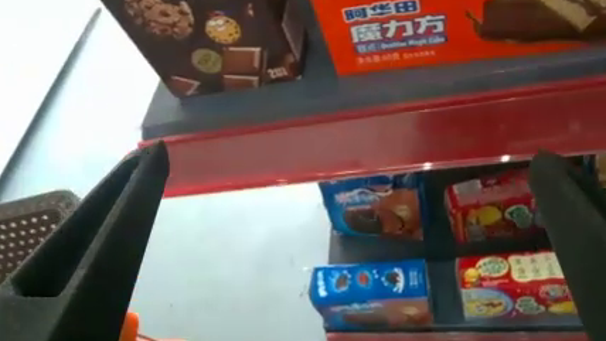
Relative to the camera, the point at x=435, y=229 is deeper than the point at x=442, y=94 by 0.33 m.
Seen from the camera, the point at x=588, y=92 lies at a depth of 0.20 m.
The brown cookie box seen at x=191, y=6 appears at a camera distance of 0.21 m.
In camera coordinates, the point at x=344, y=12 has a depth of 0.21 m.
The Euclidean distance from the brown cookie box seen at x=191, y=6 to the point at x=442, y=94 measures 0.12 m.
In this image, the depth of the point at x=595, y=106 is roughly 0.20 m.
